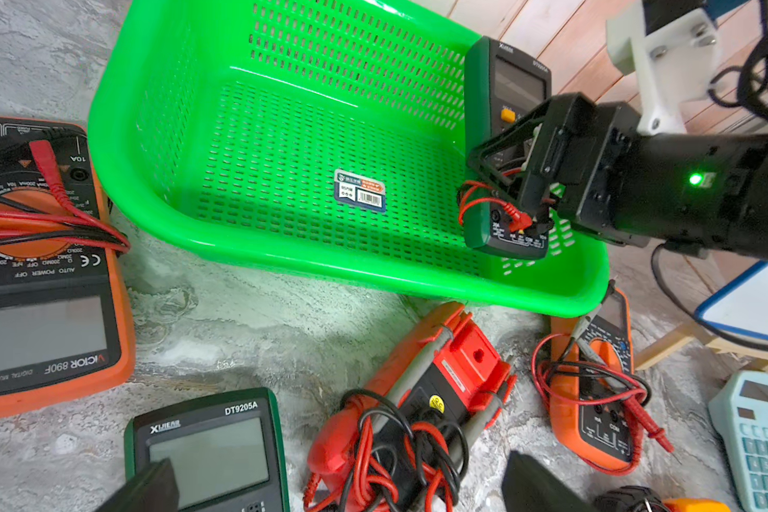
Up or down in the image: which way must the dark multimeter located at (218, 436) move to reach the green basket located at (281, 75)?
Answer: up
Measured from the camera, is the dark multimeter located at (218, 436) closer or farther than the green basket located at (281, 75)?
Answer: closer
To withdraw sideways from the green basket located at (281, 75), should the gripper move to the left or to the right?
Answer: right
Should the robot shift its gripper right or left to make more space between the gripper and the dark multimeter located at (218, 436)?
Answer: right
